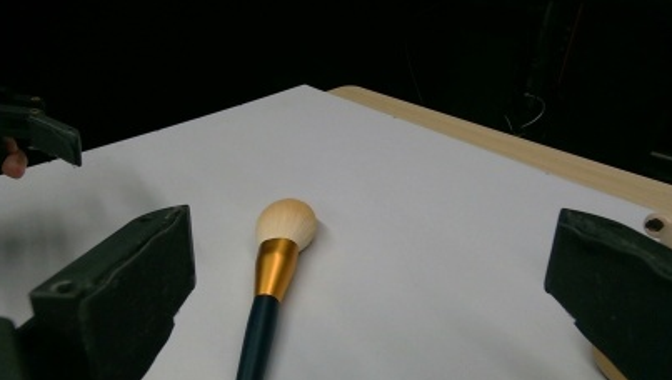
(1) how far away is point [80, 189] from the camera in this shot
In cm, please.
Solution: About 37.1 cm
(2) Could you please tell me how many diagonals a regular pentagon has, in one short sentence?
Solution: A regular pentagon has five diagonals.
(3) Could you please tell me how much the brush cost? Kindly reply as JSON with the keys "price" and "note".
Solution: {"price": null, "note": "The price can't be told from the photo."}
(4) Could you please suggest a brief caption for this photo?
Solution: Makeup brush between dark gripper jaws
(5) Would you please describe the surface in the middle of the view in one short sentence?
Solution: It is a plain, flat, white surface with a light wood-coloured edge visible behind it.
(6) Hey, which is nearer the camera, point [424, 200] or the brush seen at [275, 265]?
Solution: The brush seen at [275, 265]
